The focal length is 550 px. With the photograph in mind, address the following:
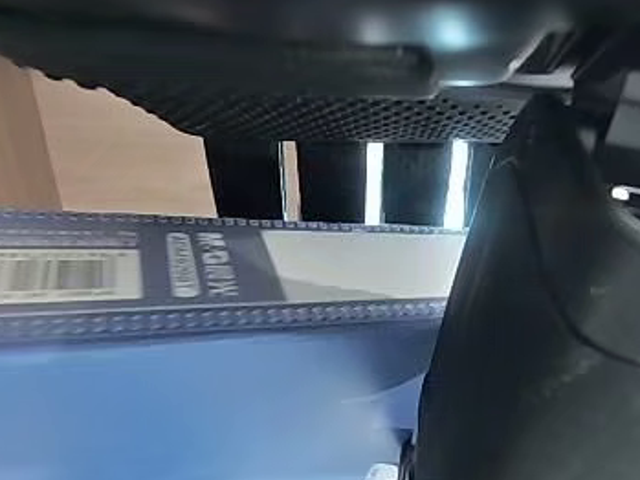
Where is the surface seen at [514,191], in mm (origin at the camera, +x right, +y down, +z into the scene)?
(22, -6, 61)

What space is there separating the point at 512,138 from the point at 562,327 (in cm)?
2.3

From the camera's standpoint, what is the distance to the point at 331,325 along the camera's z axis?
0.10 metres

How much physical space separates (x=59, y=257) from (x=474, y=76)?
0.09 metres

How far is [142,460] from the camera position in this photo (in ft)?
0.36

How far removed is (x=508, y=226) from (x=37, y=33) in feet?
0.17

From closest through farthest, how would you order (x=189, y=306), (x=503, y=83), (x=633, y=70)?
(x=633, y=70), (x=503, y=83), (x=189, y=306)

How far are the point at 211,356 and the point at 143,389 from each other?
1.4cm

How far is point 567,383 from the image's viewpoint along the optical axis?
5.8 cm

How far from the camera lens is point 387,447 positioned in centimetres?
11.0

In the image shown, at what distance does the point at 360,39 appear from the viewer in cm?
5.4

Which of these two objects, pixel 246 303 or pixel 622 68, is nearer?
pixel 622 68

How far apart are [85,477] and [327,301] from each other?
2.22 inches

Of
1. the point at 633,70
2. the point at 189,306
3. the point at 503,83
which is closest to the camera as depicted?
the point at 633,70

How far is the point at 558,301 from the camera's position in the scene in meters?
0.06

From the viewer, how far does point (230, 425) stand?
0.11m

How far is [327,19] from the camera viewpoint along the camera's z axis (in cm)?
5.3

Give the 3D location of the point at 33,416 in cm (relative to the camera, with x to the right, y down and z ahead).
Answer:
(-4.9, 3.1, 10.5)

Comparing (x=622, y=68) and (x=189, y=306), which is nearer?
(x=622, y=68)

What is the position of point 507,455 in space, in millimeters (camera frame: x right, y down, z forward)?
(23, 26, 66)

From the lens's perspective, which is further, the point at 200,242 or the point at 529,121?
the point at 200,242

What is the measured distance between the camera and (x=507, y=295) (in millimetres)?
61
